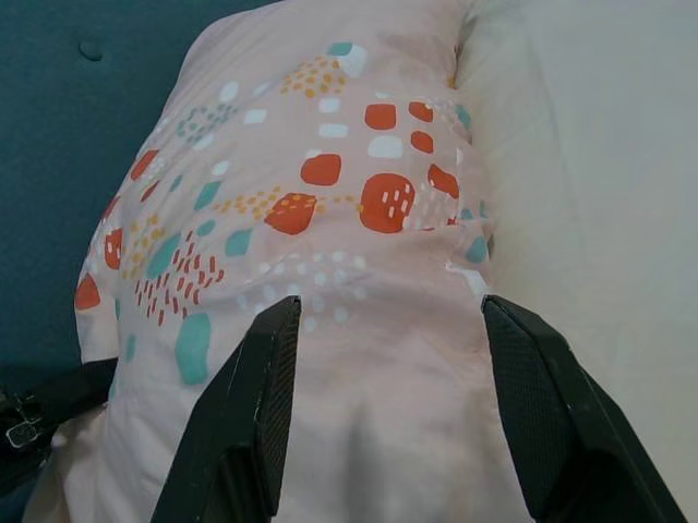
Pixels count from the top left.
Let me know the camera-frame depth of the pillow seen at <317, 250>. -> ~9.4 in
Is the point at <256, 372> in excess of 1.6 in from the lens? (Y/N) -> Y
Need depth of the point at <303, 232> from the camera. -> ~9.8 in
